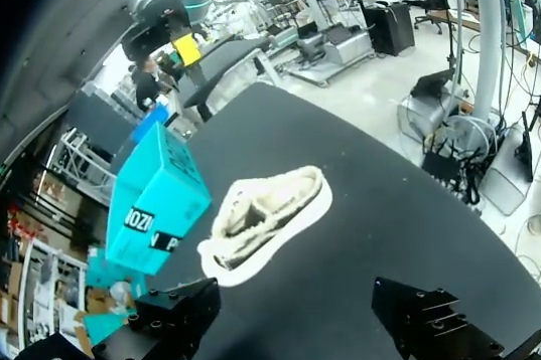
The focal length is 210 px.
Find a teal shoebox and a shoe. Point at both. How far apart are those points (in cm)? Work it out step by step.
Teal shoebox: at (160, 192), depth ~ 37.6 cm
Shoe: at (263, 212), depth ~ 30.3 cm
Offset in the image plane ~ 23.5 cm
Depth offset = 37.6 - 30.3 = 7.3 cm
Total distance = sqrt(offset in the image plane**2 + depth offset**2) = sqrt(23.5**2 + 7.3**2) = 24.6 cm
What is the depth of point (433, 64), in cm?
129.4
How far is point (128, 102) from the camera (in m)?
1.26
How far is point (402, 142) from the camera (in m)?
1.04
